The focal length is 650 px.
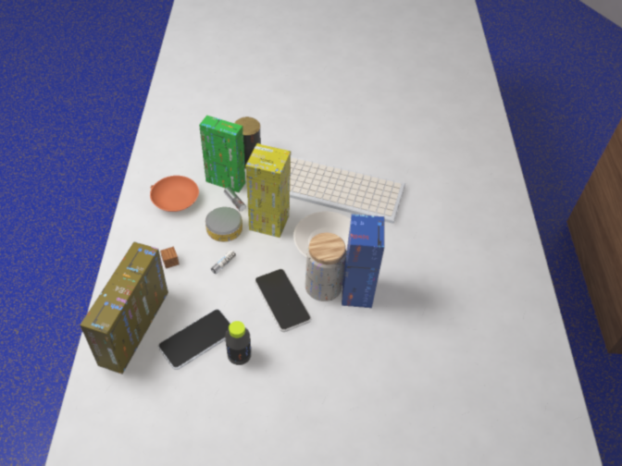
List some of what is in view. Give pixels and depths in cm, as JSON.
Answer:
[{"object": "can", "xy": [224, 224], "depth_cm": 146.4}, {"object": "bowl", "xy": [174, 193], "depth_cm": 156.0}, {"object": "jar", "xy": [325, 266], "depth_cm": 128.5}, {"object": "box", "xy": [363, 260], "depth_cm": 125.2}]

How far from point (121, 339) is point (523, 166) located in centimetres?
187.2

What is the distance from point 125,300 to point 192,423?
0.260 metres

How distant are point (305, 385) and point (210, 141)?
1.950 ft

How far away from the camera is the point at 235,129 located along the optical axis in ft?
4.734

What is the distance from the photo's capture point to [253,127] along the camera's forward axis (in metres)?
1.549

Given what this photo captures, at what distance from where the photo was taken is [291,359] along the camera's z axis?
4.239 feet

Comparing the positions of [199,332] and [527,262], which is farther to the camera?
[527,262]

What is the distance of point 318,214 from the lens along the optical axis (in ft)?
4.966

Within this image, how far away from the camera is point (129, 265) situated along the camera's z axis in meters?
1.231

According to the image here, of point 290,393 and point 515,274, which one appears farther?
point 515,274

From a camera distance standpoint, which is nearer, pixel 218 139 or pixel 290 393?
pixel 290 393

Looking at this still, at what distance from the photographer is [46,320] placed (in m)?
2.034

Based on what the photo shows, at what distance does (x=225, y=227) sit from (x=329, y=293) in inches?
11.35

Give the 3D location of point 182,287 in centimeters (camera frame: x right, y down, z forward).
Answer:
(-27.8, 11.7, 139.1)

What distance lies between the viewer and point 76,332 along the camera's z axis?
2.012 meters

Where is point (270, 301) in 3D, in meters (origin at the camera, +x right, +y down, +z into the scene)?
(-0.086, 0.146, 1.367)

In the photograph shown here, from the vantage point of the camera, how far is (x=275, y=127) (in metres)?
1.736
